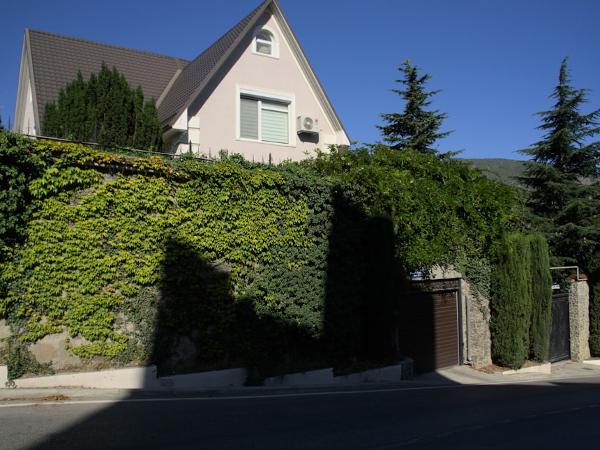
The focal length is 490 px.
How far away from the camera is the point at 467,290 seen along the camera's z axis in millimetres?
14894

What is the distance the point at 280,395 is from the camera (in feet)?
29.0

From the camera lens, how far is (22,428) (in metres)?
5.69

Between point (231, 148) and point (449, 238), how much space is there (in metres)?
6.99

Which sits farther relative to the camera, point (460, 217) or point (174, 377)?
point (460, 217)

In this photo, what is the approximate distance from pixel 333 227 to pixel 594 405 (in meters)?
6.35

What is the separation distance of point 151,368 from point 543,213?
20.9 meters

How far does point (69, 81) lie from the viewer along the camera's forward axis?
1547cm

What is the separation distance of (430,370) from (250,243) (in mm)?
7385

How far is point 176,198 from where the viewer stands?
8902mm

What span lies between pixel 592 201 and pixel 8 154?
897 inches

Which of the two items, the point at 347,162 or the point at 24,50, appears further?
the point at 24,50

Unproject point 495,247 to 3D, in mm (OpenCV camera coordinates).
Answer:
(5993, 681, 14766)

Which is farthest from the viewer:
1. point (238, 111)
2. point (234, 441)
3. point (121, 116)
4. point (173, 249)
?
point (238, 111)

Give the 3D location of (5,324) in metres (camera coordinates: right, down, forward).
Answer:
(-4.41, 1.48, 7.36)

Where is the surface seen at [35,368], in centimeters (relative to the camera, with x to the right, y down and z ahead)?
(-403, 218, 751)

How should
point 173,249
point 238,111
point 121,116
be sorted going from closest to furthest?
point 173,249 < point 121,116 < point 238,111

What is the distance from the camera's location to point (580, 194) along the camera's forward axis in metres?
22.4

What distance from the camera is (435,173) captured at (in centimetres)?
1354

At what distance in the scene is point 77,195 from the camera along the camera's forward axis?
806 cm

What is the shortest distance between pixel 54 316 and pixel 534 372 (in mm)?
14561

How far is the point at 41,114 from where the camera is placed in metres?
13.9
